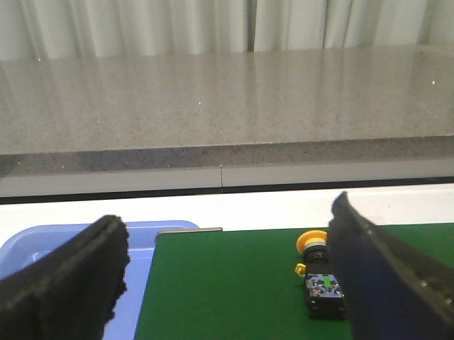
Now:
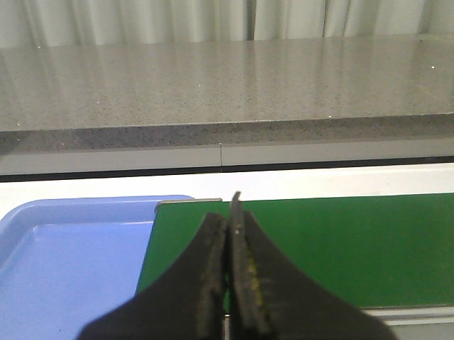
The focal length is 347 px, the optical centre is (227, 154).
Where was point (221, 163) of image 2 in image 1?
[222, 184]
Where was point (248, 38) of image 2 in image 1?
[248, 49]
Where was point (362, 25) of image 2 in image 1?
[362, 36]
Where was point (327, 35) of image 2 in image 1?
[327, 46]
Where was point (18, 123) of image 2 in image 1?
[18, 145]
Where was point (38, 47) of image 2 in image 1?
[38, 59]
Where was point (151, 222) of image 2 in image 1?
[151, 250]
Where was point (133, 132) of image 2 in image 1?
[133, 155]
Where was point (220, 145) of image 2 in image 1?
[221, 167]
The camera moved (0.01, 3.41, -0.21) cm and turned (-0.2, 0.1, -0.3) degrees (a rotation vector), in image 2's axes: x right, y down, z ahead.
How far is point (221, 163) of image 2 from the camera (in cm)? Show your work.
Same point in image 1: (222, 184)
Lens distortion: small
Corrected for the turn = (222, 184) rotated by (0.2, -0.1, 0.3) degrees = (221, 183)
Disparity in y = 183 - 163 = 20 px
Pixels from centre = 183 - 154 = 29 px
Depth = (focal length × move down - pixels from centre × move ahead) / disparity = (347 × 3.41 - 29 × (-0.21)) / 20 = (1183.27 - (-6.09)) / 20 = 1189.36 / 20 = 59.5 cm
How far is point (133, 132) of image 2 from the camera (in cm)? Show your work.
Same point in image 1: (133, 155)
Lens distortion: small
Corrected for the turn = (133, 155) rotated by (0.2, -0.1, 0.3) degrees = (132, 153)
Disparity in y = 153 - 132 = 21 px
Pixels from centre = 153 - 154 = -1 px
Depth = (focal length × move down - pixels from centre × move ahead) / disparity = (347 × 3.41 - (-1) × (-0.21)) / 21 = (1183.27 - 0.21) / 21 = 1183.06 / 21 = 56.3 cm
